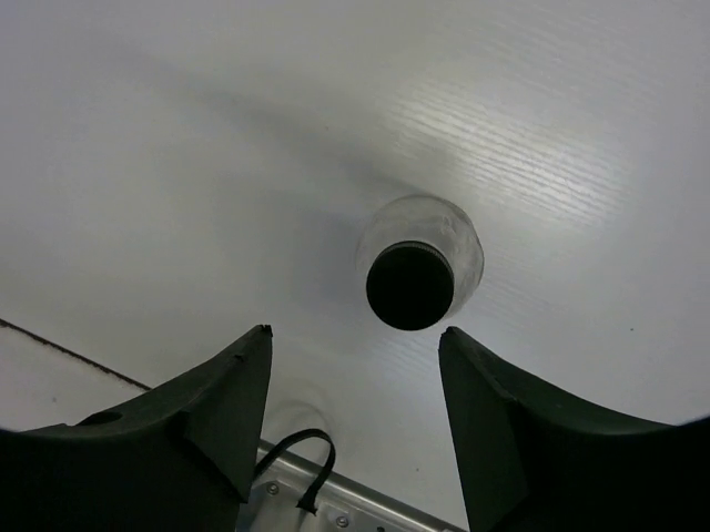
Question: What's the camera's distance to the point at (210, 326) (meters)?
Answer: 0.323

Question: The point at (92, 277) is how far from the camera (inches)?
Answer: 12.9

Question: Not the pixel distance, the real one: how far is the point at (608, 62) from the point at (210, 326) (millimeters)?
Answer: 307

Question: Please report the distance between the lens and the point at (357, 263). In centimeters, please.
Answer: 29.1

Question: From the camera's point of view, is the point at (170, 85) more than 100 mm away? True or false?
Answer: true

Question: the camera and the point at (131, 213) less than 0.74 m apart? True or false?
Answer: true

